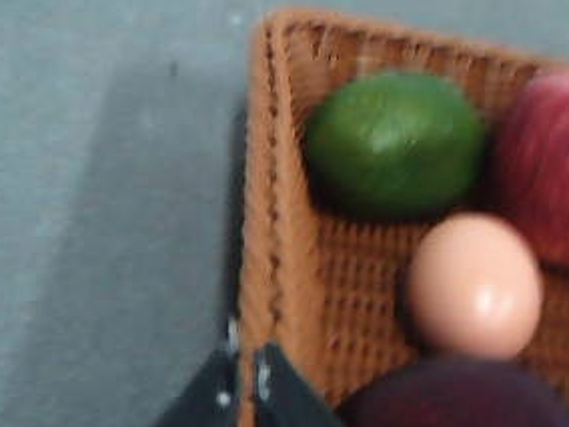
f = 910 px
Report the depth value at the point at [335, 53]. roughly 0.40 meters
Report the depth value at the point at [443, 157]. roughly 0.35 meters
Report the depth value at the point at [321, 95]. roughly 0.40 meters
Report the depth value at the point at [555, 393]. roughly 0.23 meters
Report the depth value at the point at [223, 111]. roughly 0.44 meters
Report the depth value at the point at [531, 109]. roughly 0.35 meters
